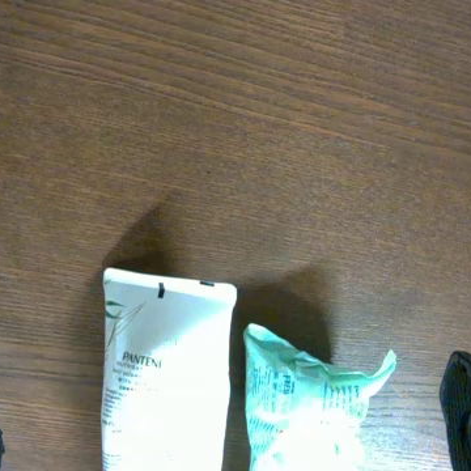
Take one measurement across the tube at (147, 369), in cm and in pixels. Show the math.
Real size ≈ 6.0 cm
Endpoints: (104, 369), (227, 371)
Size in pixels = √((227 − 104)² + (371 − 369)²) = 123 px
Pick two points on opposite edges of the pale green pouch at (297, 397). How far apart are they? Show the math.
Real size ≈ 6.1 cm
Endpoints: (246, 397), (368, 397)
Size in pixels = 368 − 246 = 122 px
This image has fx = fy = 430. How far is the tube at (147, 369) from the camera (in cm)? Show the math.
Distance = focal length × real size / size in pixels = 430 × 6.0 / 123 = 21.0 cm
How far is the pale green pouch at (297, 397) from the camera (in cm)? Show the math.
Distance = focal length × real size / size in pixels = 430 × 6.1 / 122 = 21.5 cm
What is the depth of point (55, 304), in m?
0.229
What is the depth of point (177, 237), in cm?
23.2
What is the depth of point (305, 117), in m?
0.232
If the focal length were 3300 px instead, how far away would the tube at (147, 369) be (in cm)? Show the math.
Distance = focal length × real size / size in pixels = 3300 × 6.0 / 123 = 161.0 cm
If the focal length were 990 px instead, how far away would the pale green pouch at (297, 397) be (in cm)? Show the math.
Distance = focal length × real size / size in pixels = 990 × 6.1 / 122 = 49.5 cm
